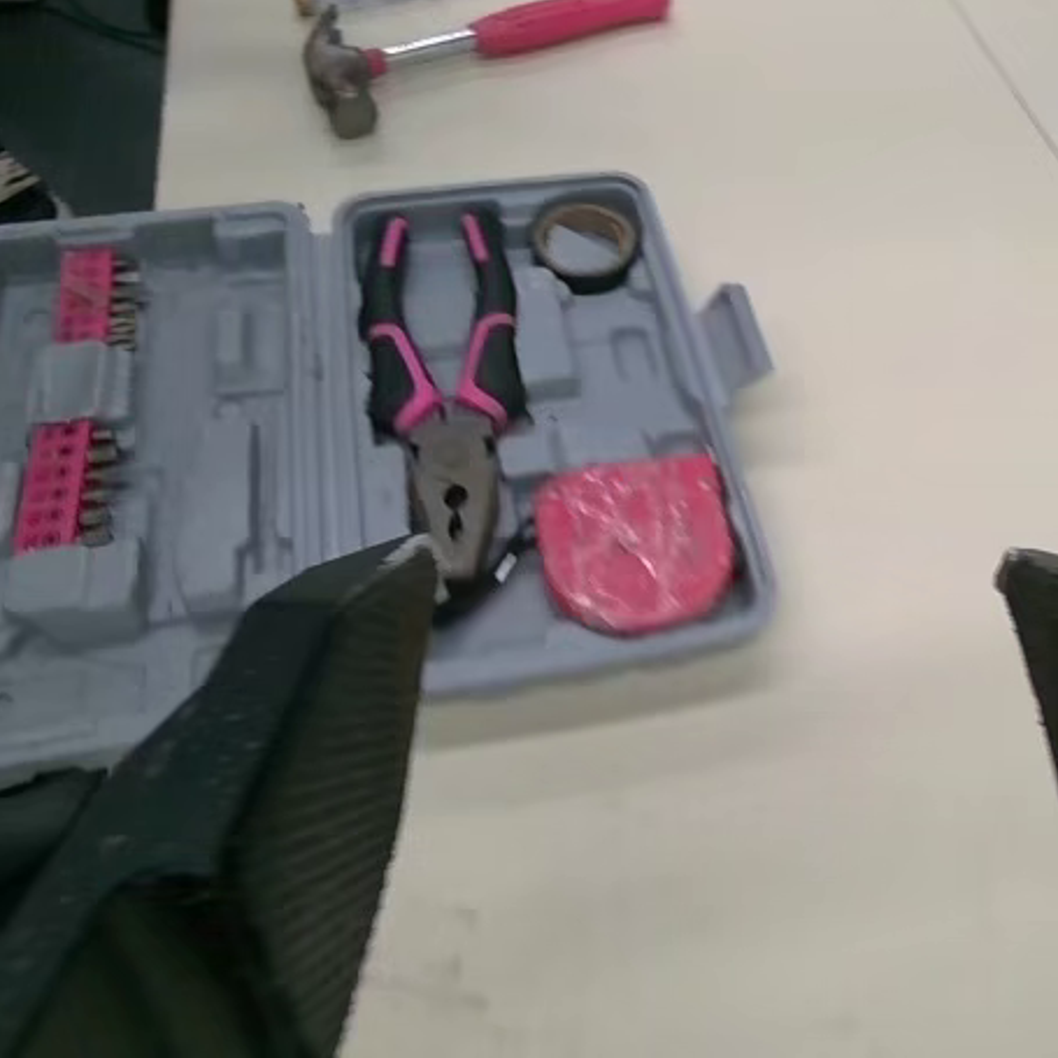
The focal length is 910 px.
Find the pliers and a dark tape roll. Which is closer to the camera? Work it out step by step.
Pliers: pixel (452, 435), depth ≈ 29.0 cm
Dark tape roll: pixel (575, 215), depth ≈ 35.0 cm
Comparison: 29.0 < 35.0
Closer to the camera: pliers
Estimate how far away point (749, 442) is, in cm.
31.4
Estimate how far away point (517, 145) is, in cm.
38.6
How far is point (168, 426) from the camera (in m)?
0.297
